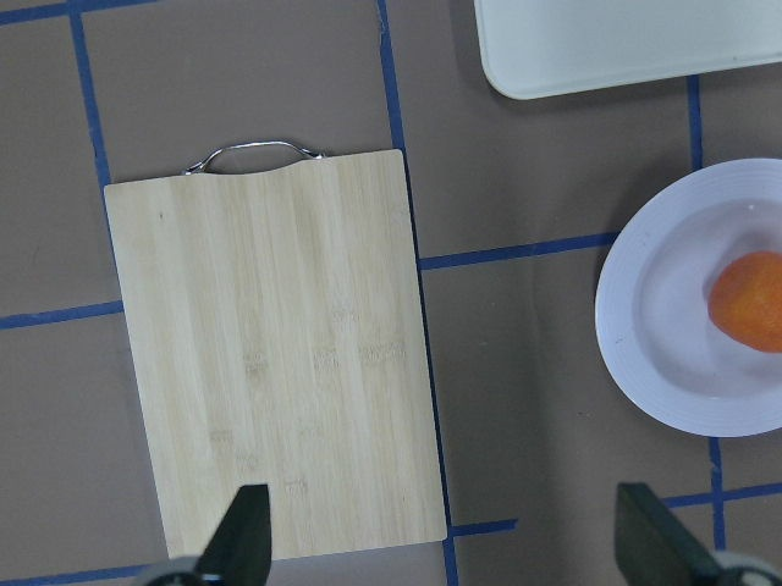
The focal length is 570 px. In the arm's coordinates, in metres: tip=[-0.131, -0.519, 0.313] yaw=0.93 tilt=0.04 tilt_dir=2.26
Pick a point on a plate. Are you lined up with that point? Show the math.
Plate: pixel (699, 381)
Where the gripper would land: (409, 334)
Offset right in the picture ≈ 0.236 m
Offset up in the picture ≈ -0.041 m
Picture right, in the arm's axes = (cos(yaw), sin(yaw)) = (cos(0.93), sin(0.93)) = (0.598, 0.802)
Picture up, in the arm's axes = (-sin(yaw), cos(yaw)) = (-0.802, 0.598)
Move = offset right × picture right + offset up × picture up = 0.236 × (0.598, 0.802) + (-0.041) × (-0.802, 0.598) = (0.174, 0.165) m
Target = tip + move = (-0.131, -0.519) + (0.174, 0.165) = (0.043, -0.354) m
Length of the move = √(0.174² + 0.165²) = 0.240 m
Lined up (within 0.02 m)? 0.240 ≥ 0.02, so no
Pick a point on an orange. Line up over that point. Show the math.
Orange: pixel (745, 298)
Where the gripper would land: (409, 334)
Offset right in the picture ≈ 0.259 m
Offset up in the picture ≈ 0.029 m
Picture right, in the arm's axes = (cos(yaw), sin(yaw)) = (cos(0.93), sin(0.93)) = (0.598, 0.802)
Picture up, in the arm's axes = (-sin(yaw), cos(yaw)) = (-0.802, 0.598)
Move = offset right × picture right + offset up × picture up = 0.259 × (0.598, 0.802) + 0.029 × (-0.802, 0.598) = (0.132, 0.225) m
Target = tip + move = (-0.131, -0.519) + (0.132, 0.225) = (0.001, -0.294) m
Length of the move = √(0.132² + 0.225²) = 0.261 m
Already lined up (within 0.02 m)? 0.261 ≥ 0.02, so no
